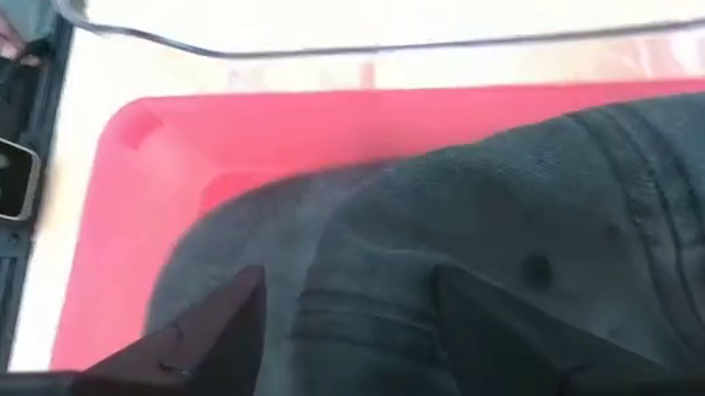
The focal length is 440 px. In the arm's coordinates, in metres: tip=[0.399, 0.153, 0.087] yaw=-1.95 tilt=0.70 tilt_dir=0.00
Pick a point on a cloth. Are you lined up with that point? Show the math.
Cloth: pixel (549, 233)
Spot straight below the gripper: (357, 283)
Offset right in the picture ≈ 0.047 m
Offset up in the picture ≈ 0.011 m
Picture right, in the arm's axes = (cos(yaw), sin(yaw)) = (cos(-1.95), sin(-1.95)) = (-0.370, -0.929)
Picture up, in the arm's axes = (-sin(yaw), cos(yaw)) = (0.929, -0.370)
Move = offset right × picture right + offset up × picture up = 0.047 × (-0.370, -0.929) + 0.011 × (0.929, -0.370) = (-0.007, -0.048) m
Goal = tip + move = (0.399, 0.153) + (-0.007, -0.048) = (0.392, 0.105) m
Distance to move = √((-0.007)² + (-0.048)²) = 0.049 m
Lined up (within 0.02 m)? 0.049 ≥ 0.02, so no
